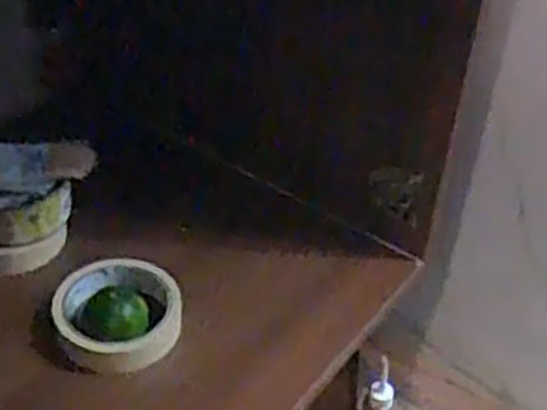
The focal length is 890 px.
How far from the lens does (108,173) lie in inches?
31.45

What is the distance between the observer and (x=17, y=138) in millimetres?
777

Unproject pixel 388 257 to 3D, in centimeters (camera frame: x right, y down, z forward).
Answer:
(10.4, 4.7, 80.1)

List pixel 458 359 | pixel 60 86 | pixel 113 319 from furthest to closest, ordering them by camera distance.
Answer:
1. pixel 458 359
2. pixel 60 86
3. pixel 113 319

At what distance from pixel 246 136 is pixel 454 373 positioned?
15.57 inches

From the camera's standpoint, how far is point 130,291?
68.5 cm

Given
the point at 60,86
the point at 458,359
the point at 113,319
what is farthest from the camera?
the point at 458,359

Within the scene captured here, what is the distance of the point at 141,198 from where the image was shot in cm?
80.0

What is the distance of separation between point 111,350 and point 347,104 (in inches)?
11.16

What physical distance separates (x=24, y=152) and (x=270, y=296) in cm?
25.1

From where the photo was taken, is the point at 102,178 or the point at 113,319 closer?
the point at 113,319

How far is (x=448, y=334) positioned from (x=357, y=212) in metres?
0.253

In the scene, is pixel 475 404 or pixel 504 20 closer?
pixel 504 20

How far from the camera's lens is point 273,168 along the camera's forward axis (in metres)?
0.802

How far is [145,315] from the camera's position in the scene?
2.202ft

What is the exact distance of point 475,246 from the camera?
2.989 feet

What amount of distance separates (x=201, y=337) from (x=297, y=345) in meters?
0.088

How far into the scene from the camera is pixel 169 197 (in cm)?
79.7

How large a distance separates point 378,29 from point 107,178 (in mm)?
278

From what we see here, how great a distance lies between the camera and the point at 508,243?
902mm

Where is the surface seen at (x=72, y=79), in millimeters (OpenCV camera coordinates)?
(-168, -105, 745)

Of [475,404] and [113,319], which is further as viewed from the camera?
[475,404]

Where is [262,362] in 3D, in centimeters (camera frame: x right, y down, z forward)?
(-1.0, 14.3, 81.4)
